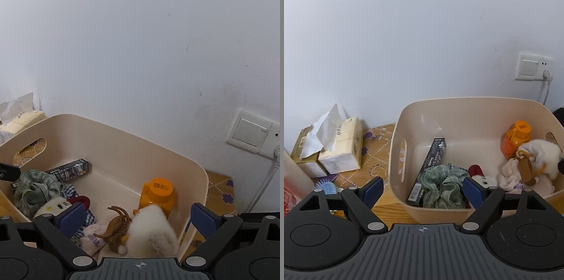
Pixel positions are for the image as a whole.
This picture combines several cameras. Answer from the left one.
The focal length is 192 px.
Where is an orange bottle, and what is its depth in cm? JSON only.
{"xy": [158, 195], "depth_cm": 26.1}
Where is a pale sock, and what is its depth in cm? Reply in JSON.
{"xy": [94, 238], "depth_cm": 22.5}
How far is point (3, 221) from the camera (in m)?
0.07
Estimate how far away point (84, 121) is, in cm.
30.9
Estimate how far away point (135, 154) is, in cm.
30.6
